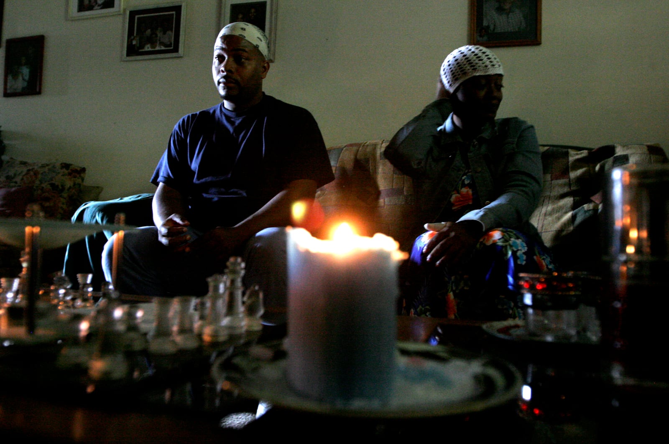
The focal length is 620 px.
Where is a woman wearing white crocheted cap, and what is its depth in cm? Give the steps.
Location: (471, 195)
Opposite edges: (469, 45), (471, 318)
Size in pixels = √((471 - 469)² + (318 - 45)²) = 273 px
True size ≈ 88.5 cm
Distance from the camera = focal length × true size / size in pixels = 620 × 88.5 / 273 = 201.0 cm
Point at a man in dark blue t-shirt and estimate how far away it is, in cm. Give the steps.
Location: (227, 184)
Opposite edges: (175, 295), (266, 38)
Size in pixels = √((266 - 175)² + (295 - 38)²) = 273 px
True size ≈ 87.5 cm
Distance from the camera = focal length × true size / size in pixels = 620 × 87.5 / 273 = 198.7 cm
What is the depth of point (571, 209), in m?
2.098
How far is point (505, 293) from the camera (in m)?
1.580
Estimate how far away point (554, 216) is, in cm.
212.0
